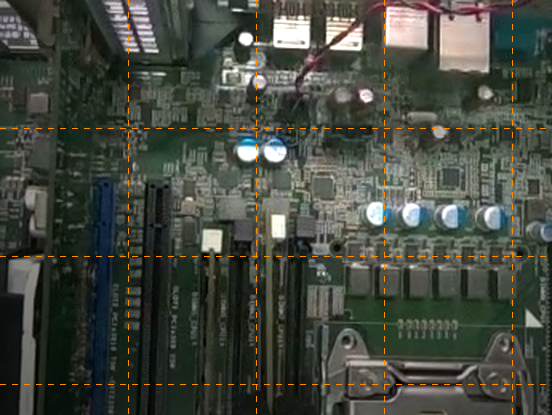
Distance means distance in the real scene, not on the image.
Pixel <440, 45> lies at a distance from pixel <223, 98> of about 7.5 cm.
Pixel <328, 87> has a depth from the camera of 22.6 cm.
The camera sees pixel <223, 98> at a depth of 22.4 cm.
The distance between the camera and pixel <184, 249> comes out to 22.0 cm.
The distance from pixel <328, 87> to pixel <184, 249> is 7.6 cm.
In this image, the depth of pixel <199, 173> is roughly 22.2 cm.
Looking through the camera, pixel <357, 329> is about 22.6 cm away.
